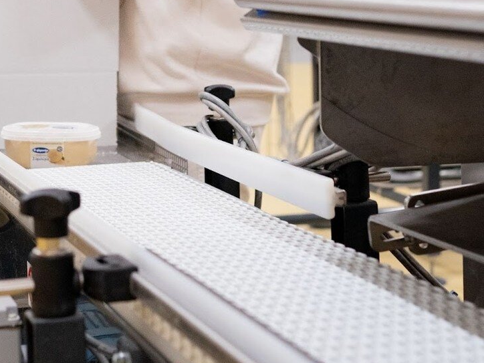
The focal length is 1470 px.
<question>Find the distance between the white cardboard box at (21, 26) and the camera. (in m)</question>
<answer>2.14m.</answer>
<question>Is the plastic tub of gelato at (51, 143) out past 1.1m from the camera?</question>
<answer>Yep.</answer>
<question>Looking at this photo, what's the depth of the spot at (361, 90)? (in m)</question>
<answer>1.69m.</answer>
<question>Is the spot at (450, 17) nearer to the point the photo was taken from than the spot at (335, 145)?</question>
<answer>Yep.</answer>
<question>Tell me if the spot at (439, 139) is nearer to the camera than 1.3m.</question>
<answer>Nope.</answer>
